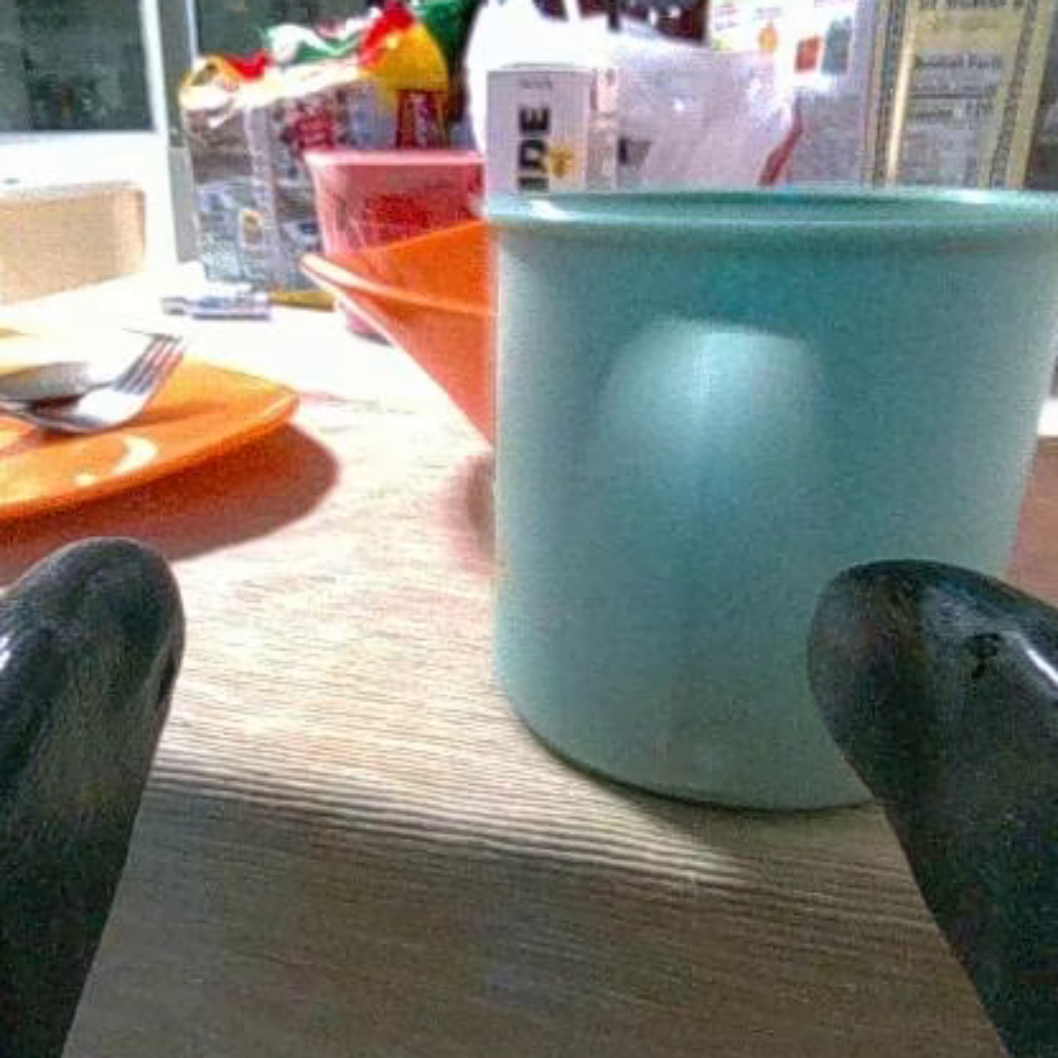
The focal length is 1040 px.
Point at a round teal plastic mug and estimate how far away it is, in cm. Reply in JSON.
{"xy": [789, 471], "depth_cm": 11.3}
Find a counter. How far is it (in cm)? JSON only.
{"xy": [380, 947], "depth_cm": 14.5}
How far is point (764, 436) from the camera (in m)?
0.114
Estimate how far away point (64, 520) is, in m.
0.238
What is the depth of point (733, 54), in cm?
38.3
